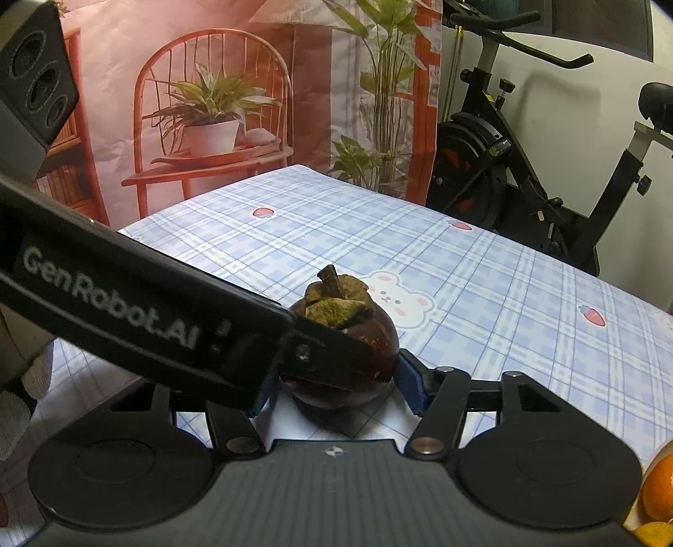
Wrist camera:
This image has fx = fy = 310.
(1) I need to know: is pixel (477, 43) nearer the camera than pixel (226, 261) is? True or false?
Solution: False.
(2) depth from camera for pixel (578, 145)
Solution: ~78.7 centimetres.
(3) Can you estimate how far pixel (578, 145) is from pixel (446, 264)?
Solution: ~104.9 centimetres.
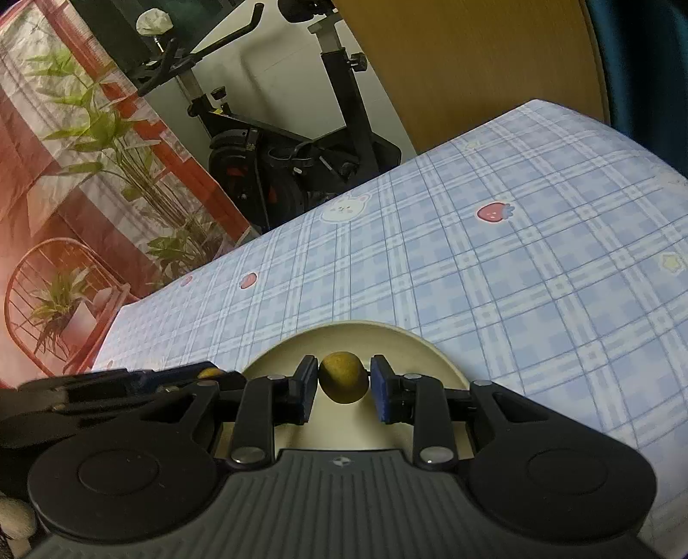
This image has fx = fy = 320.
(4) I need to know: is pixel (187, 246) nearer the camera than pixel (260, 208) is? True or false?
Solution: True.
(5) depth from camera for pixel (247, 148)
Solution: ~101.9 centimetres.
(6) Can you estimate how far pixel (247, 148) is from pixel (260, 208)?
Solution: ~31.5 centimetres.
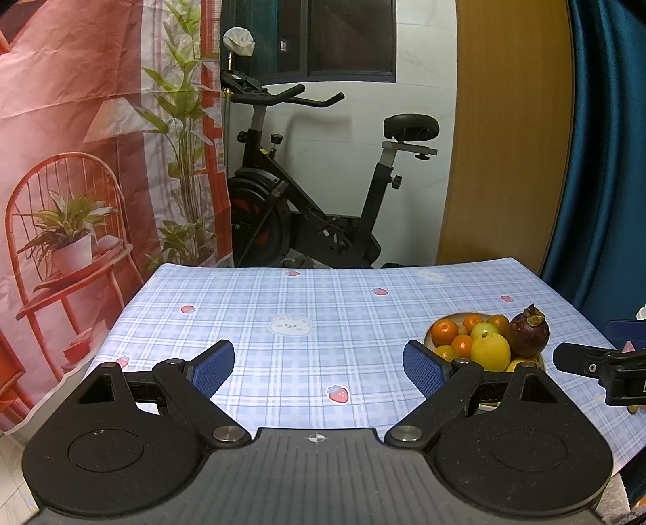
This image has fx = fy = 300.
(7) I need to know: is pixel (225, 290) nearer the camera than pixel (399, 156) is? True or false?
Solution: True.
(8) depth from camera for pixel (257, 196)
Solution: ~128.4 centimetres.
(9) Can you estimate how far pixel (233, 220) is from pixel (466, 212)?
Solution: ~105.1 centimetres.
